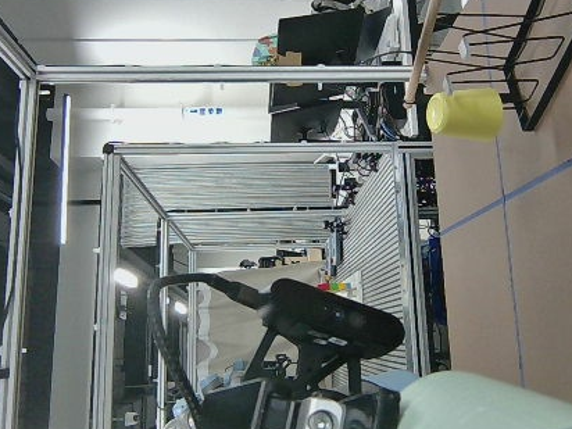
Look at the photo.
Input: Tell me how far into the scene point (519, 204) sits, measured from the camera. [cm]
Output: 98.3 cm
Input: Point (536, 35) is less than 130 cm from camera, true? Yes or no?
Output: yes
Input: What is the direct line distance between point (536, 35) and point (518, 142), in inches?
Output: 6.6 in
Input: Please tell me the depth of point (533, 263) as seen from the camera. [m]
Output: 0.946 m
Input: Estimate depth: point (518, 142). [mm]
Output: 977 mm
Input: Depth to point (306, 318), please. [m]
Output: 0.375 m
